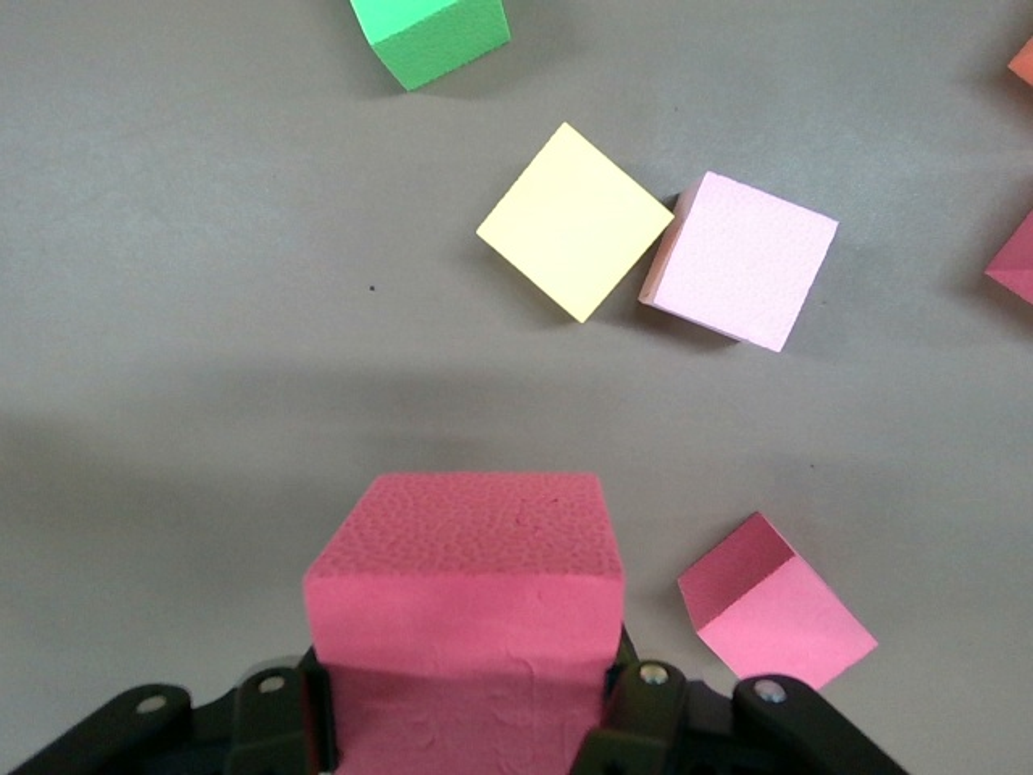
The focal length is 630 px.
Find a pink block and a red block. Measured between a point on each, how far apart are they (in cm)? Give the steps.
Pink block: pixel (741, 259), depth ≈ 26.4 cm
Red block: pixel (468, 622), depth ≈ 11.8 cm
Difference across the image ≈ 14.3 cm
Depth difference = 26.4 - 11.8 = 14.6 cm
Straight-line distance = √(difference across the image² + depth difference²) = √(14.3² + 14.6²) = 20.4 cm
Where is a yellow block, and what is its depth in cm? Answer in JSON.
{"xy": [572, 222], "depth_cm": 26.9}
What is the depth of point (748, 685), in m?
0.110
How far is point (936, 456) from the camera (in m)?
0.325
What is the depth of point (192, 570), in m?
0.375
